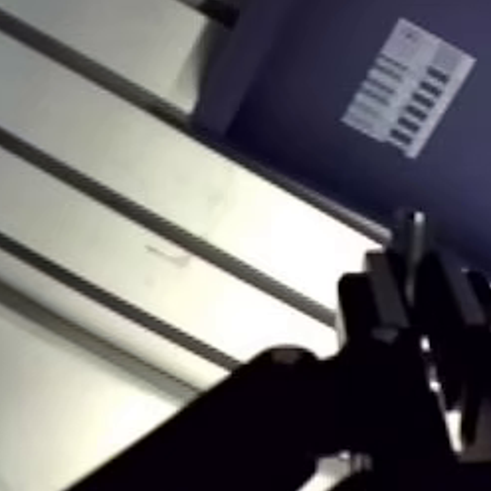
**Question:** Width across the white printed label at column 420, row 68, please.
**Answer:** 3.6 cm

